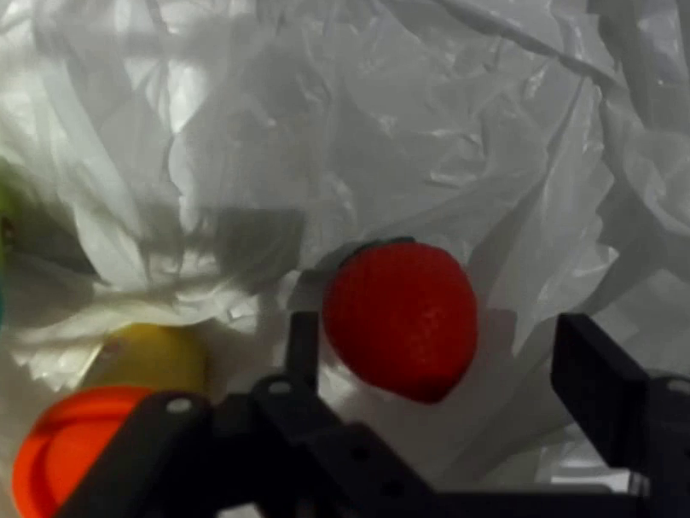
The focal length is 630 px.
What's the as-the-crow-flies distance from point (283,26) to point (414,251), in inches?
2.8 inches
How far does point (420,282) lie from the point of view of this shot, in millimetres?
172 millimetres
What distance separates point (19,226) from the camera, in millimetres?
172 millimetres
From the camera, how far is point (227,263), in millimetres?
186 millimetres
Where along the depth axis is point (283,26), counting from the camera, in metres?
0.169 metres
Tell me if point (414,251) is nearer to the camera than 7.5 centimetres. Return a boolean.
False
